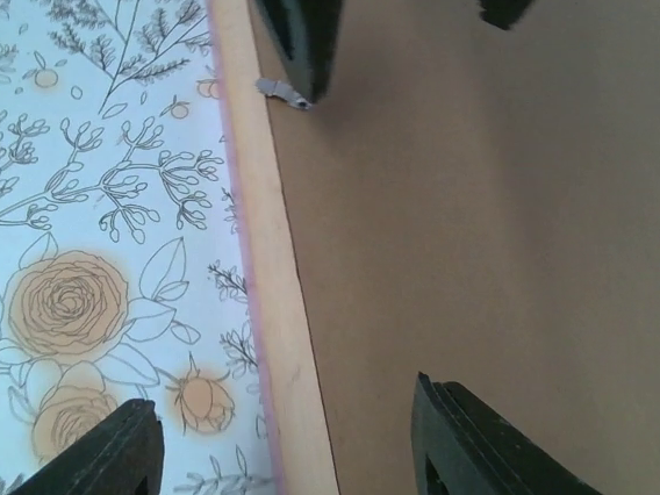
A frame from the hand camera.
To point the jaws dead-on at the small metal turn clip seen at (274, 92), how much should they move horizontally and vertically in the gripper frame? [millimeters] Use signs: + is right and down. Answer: (-6, -43)
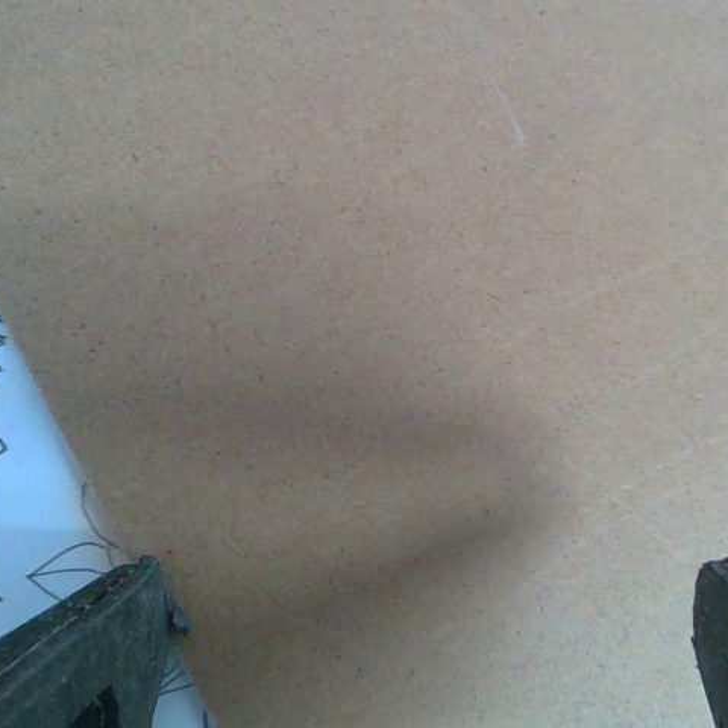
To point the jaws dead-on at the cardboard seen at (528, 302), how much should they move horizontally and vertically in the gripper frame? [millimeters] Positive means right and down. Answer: (19, -29)
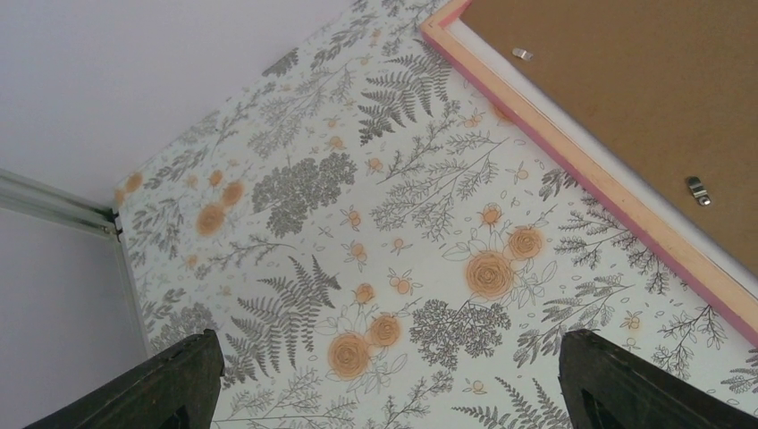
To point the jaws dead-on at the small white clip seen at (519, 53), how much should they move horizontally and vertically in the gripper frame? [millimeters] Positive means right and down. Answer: (134, -54)
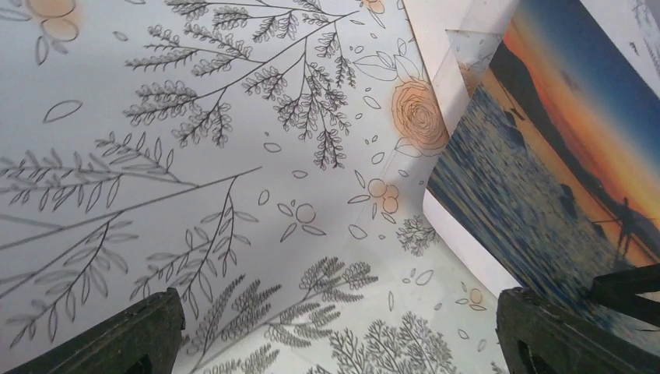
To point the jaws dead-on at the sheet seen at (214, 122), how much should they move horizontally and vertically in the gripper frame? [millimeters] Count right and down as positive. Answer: (-47, -40)
